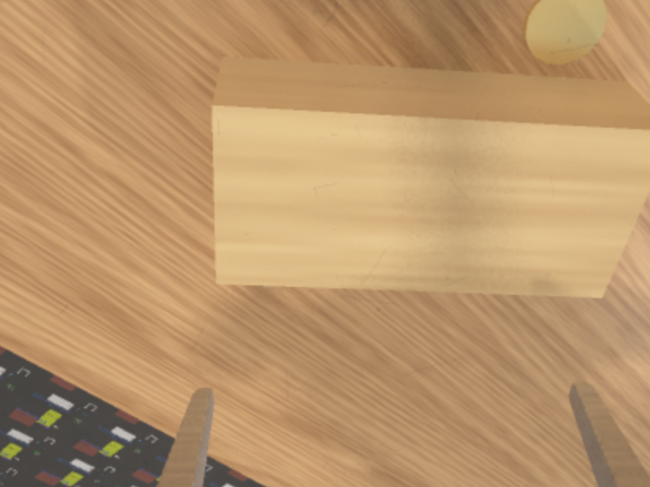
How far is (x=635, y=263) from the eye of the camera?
202mm

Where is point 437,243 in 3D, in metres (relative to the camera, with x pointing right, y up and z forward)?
(0.027, 0.000, 0.161)

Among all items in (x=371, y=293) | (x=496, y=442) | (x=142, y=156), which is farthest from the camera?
(x=496, y=442)

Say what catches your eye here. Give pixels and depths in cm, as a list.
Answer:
- block [426,177]: 15.0 cm
- coin [565,24]: 15.5 cm

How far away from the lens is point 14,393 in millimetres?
1486

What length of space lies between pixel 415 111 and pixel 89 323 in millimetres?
125

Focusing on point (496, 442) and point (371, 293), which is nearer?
point (371, 293)

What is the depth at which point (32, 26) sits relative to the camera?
0.499 feet

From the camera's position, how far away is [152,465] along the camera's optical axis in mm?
1666

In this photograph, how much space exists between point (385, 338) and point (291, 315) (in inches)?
1.26

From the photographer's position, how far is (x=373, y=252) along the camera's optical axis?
0.16m

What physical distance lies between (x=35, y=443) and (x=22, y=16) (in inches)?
65.34

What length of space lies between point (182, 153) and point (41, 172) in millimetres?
37

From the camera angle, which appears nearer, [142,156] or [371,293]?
[142,156]

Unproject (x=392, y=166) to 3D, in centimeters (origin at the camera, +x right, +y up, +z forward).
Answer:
(1.5, 1.7, 14.8)

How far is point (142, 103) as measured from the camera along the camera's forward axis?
0.539ft

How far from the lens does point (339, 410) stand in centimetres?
23.8

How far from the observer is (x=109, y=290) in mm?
200
